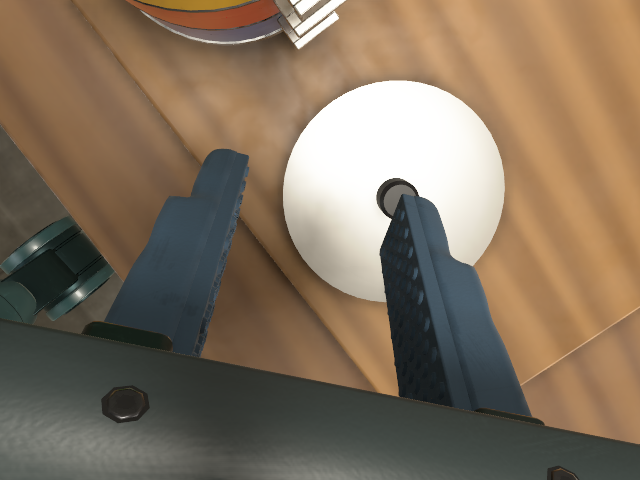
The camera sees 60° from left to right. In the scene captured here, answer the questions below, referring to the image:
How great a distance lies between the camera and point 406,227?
0.447 feet

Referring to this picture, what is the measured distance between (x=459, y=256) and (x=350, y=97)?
0.112m

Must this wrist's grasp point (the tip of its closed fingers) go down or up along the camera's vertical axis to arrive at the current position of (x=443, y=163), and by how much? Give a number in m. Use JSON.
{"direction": "up", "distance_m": 0.033}

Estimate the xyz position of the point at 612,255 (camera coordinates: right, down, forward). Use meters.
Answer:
(0.180, 0.010, 0.341)

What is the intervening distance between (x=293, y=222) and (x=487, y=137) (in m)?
0.120

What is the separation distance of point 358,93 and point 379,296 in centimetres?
11.8

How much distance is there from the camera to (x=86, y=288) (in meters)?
0.684

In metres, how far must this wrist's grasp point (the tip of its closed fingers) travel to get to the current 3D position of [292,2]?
0.062

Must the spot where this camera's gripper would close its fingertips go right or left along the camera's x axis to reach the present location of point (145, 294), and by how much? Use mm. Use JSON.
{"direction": "left", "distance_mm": 28}

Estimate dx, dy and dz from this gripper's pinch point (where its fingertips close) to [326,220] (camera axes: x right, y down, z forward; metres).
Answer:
(0.004, -0.001, 0.164)

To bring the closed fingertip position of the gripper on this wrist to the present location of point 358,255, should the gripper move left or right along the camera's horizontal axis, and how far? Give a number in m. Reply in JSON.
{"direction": "right", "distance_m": 0.023}

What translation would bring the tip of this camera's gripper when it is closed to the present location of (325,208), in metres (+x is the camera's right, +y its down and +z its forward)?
(0.004, -0.008, 0.162)

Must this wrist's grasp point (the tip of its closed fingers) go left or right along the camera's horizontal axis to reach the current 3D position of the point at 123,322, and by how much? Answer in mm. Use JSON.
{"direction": "left", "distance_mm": 29}

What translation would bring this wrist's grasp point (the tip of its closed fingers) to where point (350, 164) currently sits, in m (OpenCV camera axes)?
(0.018, -0.033, 0.157)

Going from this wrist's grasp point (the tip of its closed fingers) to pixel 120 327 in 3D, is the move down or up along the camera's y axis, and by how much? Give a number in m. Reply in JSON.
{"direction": "down", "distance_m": 0.022}

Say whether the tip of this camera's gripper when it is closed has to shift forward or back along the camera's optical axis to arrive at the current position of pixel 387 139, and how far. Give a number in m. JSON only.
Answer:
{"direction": "forward", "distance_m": 0.155}

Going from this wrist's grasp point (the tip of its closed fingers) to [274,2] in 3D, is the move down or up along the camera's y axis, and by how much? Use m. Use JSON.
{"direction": "up", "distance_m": 0.080}

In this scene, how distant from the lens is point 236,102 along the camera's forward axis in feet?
1.010

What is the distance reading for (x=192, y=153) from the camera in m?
0.314

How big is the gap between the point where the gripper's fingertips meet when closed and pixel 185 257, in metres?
0.059
